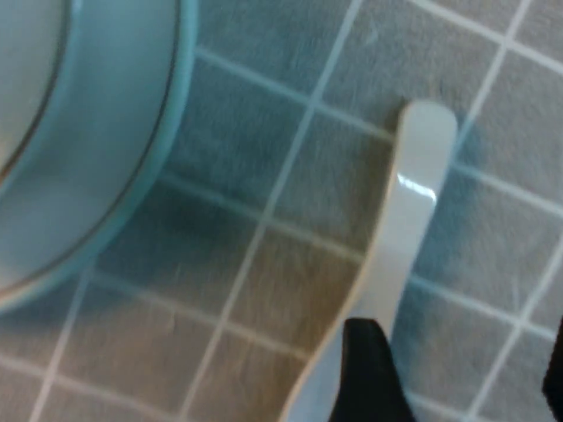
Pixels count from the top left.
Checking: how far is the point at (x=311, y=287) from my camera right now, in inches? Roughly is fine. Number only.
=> 7
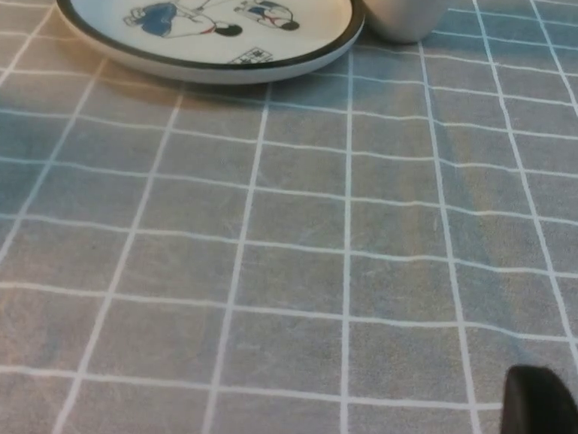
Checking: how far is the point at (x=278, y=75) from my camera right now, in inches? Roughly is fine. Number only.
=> 16
